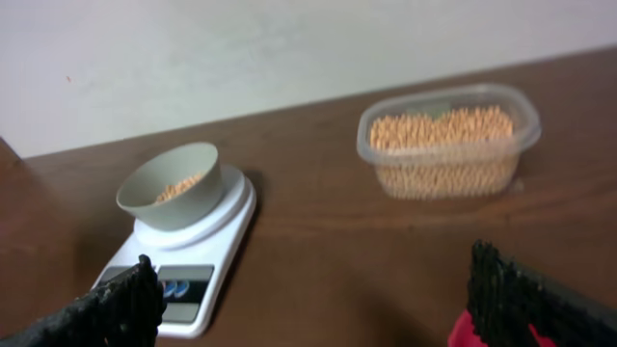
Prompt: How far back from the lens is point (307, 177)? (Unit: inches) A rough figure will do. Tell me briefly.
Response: From the viewpoint of this photo, point (307, 177) is 16 inches away.

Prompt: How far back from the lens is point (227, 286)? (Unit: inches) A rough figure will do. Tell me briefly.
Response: From the viewpoint of this photo, point (227, 286) is 12 inches away.

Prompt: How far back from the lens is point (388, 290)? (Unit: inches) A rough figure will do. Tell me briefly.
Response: From the viewpoint of this photo, point (388, 290) is 10 inches away.

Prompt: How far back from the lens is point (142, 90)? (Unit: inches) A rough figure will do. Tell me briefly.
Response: From the viewpoint of this photo, point (142, 90) is 26 inches away.

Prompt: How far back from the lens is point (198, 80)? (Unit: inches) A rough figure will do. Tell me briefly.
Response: From the viewpoint of this photo, point (198, 80) is 25 inches away.

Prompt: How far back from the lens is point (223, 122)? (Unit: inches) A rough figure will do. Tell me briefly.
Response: From the viewpoint of this photo, point (223, 122) is 26 inches away.

